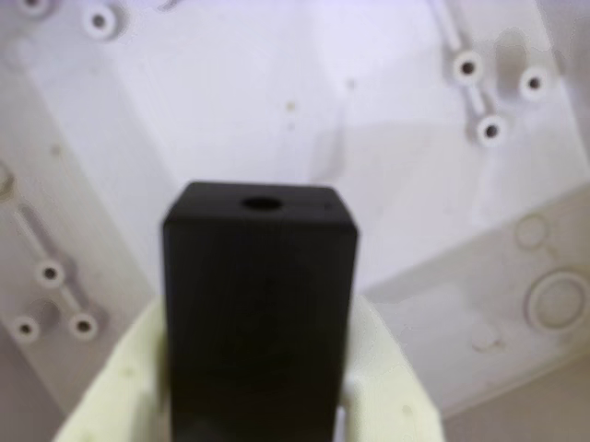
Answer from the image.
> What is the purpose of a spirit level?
A spirit level is used to check whether a surface is horizontal or vertical.
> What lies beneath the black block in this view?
A white plastic surface with small, hollow round posts lies beneath it.
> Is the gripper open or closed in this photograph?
The gripper appears to be closed on an object, with its pale fingers at either side.
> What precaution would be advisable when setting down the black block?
It should be lowered slowly onto a flat, clear area, so that it does not strike the raised posts or tip over.
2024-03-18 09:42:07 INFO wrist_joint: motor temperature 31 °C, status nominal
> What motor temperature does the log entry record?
31 °C
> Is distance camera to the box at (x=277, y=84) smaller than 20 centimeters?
Yes.
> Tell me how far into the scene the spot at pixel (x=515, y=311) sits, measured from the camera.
From the viewpoint of this photo, the spot at pixel (x=515, y=311) is 17.6 centimeters away.
